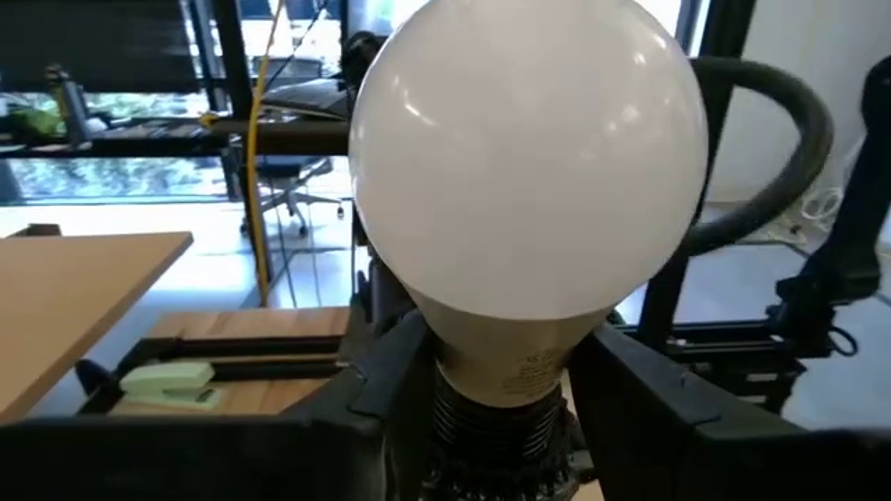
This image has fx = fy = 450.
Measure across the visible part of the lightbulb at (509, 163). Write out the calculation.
Actual size ≈ 5.6 cm
Edges: (382, 51), (643, 282)
Size in the image = √((643 - 382)² + (282 - 51)²) = 349 px
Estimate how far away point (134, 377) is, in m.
0.58
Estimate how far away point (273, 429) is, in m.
0.04
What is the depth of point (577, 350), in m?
0.09
